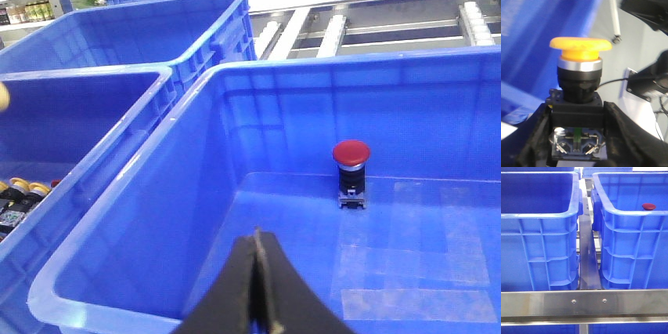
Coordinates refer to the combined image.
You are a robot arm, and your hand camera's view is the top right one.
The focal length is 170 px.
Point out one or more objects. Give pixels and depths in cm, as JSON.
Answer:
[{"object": "yellow button", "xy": [580, 47], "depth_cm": 9.4}]

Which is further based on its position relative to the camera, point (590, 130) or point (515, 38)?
point (515, 38)

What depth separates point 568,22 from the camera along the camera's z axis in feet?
1.554

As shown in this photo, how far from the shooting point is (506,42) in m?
0.374

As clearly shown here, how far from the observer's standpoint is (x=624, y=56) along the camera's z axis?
63.28 inches

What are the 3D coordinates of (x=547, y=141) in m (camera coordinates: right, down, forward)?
(-0.023, 0.035, 0.106)

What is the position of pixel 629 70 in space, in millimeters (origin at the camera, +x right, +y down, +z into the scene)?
(144, -41, 552)

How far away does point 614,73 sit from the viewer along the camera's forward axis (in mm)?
1485

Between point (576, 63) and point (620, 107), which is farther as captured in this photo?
point (620, 107)

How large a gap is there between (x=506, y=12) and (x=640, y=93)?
16.42 inches

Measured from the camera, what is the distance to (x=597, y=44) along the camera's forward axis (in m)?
0.096

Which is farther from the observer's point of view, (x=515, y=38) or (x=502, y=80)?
(x=515, y=38)

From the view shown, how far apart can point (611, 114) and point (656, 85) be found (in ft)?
1.277

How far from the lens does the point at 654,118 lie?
0.519m

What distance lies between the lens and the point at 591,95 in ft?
0.362

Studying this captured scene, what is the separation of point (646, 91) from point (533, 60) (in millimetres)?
320

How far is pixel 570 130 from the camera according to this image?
110 mm

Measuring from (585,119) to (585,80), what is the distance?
2.5 cm
